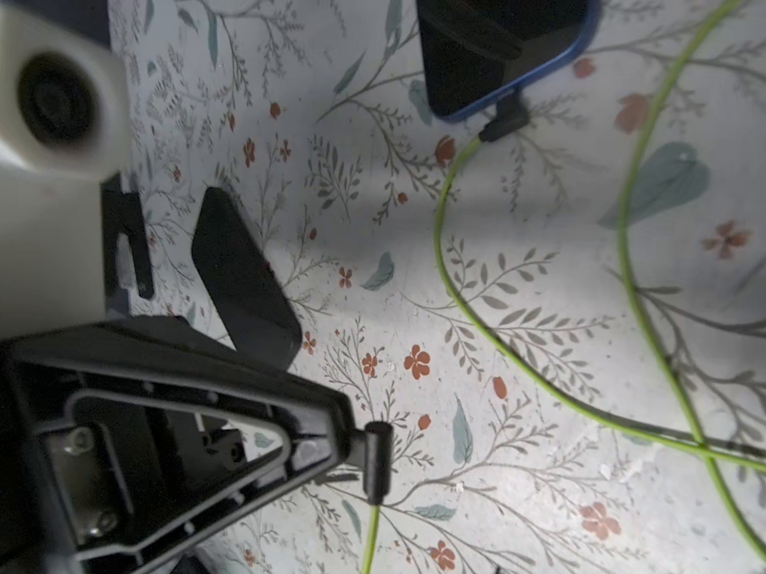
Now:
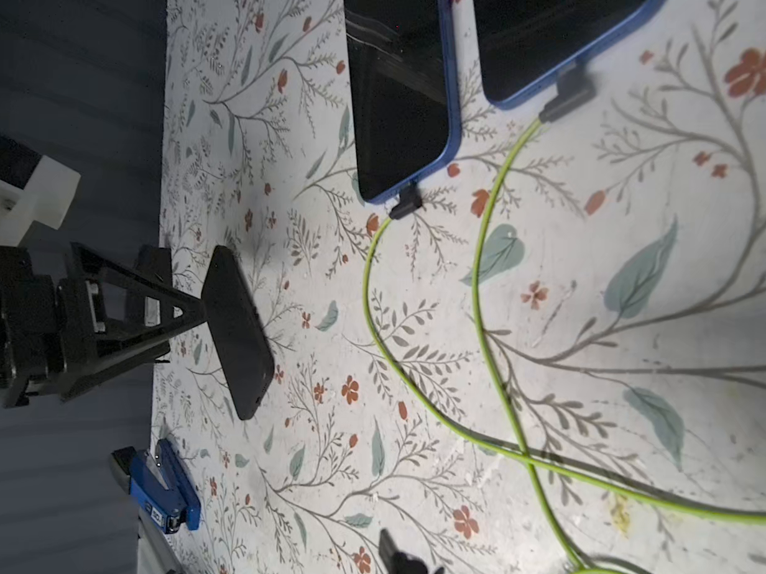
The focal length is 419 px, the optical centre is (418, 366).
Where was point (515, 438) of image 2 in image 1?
[685, 425]
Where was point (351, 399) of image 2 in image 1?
[419, 373]
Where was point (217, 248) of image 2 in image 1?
[208, 190]
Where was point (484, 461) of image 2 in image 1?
[630, 451]
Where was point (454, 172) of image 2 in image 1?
[585, 71]
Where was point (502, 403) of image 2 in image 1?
[663, 381]
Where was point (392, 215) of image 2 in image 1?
[483, 136]
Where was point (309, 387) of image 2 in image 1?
[356, 359]
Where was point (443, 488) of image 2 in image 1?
[565, 481]
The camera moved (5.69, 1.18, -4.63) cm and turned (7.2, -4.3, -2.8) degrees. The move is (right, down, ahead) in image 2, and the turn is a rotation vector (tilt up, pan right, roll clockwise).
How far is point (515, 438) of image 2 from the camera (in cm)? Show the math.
Same point in image 1: (685, 425)
Lens distortion: small
Without the rotation = (685, 425) rotated by (-7.2, 4.3, 2.8) degrees = (735, 500)
Shift in x = 735 - 515 = 220 px
Pixels from centre = 735 - 418 = 317 px
Depth = (focal length * move right - pixels from centre * move ahead) / shift = (419 * 5.69 - 317 * (-4.63)) / 220 = (2384.11 - (-1467.71)) / 220 = 3851.82 / 220 = 17.5 cm
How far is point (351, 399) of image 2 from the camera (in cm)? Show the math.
Same point in image 1: (419, 373)
Lens distortion: small
Without the rotation = (419, 373) rotated by (-7.2, 4.3, 2.8) degrees = (449, 427)
Shift in x = 449 - 351 = 98 px
Pixels from centre = 449 - 418 = 31 px
Depth = (focal length * move right - pixels from centre * move ahead) / shift = (419 * 5.69 - 31 * (-4.63)) / 98 = (2384.11 - (-143.53)) / 98 = 2527.64 / 98 = 25.8 cm
